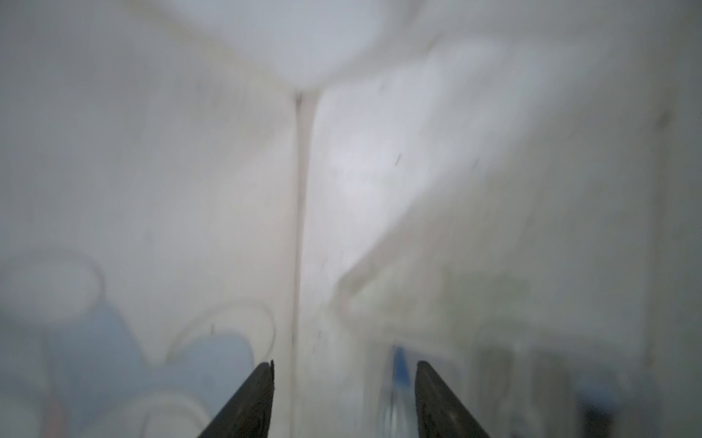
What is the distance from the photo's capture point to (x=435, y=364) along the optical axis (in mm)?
152
